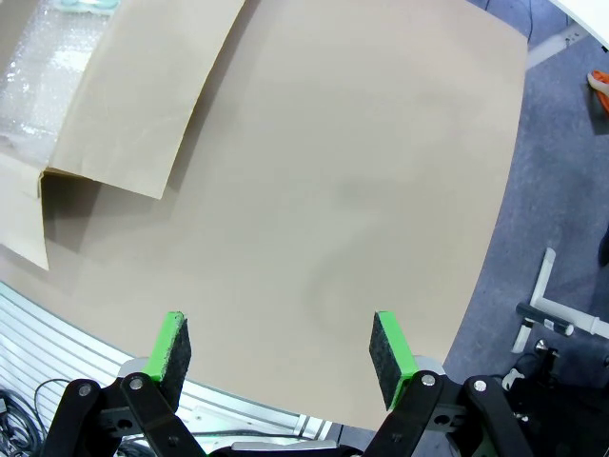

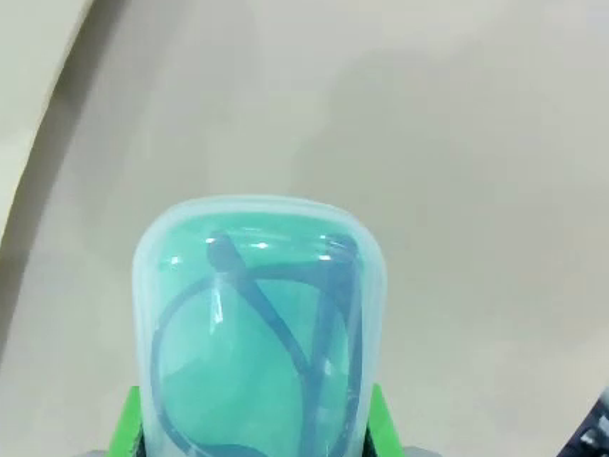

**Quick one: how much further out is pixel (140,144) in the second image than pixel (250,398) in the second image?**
138 millimetres

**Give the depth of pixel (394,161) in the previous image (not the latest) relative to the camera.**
378 millimetres

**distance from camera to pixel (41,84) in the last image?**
202 millimetres

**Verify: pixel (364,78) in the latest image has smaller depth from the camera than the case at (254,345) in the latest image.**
no

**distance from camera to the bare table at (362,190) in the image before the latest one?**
378 millimetres

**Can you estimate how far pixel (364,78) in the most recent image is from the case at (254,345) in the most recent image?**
178 millimetres

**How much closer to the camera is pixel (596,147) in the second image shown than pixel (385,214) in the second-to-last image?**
114 millimetres

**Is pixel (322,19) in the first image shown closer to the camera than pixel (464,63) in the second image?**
no

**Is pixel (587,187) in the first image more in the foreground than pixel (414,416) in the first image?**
no

